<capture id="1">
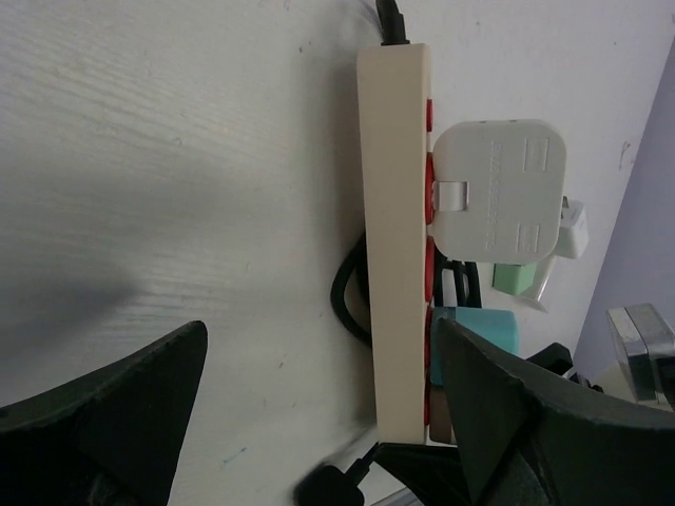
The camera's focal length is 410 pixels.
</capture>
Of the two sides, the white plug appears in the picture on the right.
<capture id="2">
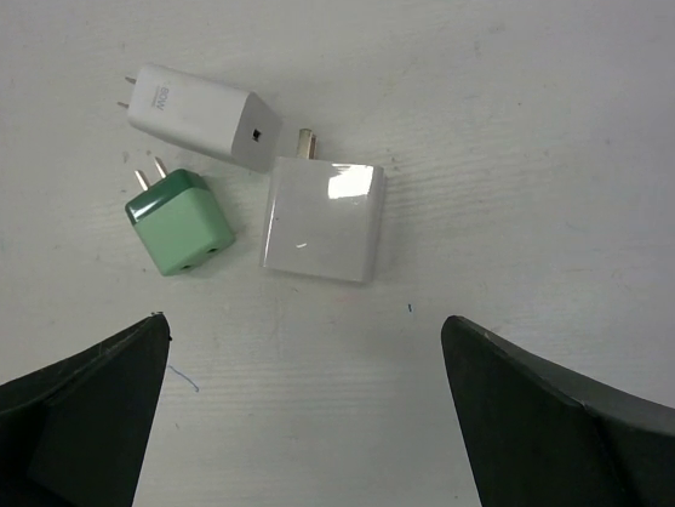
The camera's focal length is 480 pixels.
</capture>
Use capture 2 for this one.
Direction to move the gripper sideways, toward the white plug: left.
